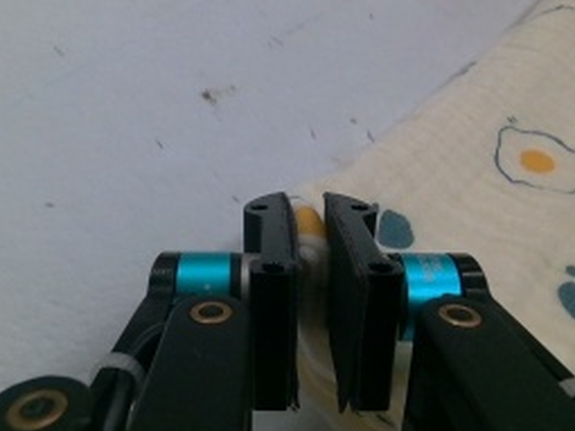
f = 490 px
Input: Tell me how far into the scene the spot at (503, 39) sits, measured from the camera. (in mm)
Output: 215 mm.
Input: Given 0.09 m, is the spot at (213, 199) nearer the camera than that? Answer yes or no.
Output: No.
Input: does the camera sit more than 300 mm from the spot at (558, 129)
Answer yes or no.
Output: No.
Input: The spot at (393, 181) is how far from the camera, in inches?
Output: 6.2 in.
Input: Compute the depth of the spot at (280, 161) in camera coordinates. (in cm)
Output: 16.3 cm.
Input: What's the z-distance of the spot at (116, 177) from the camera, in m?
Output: 0.149 m.
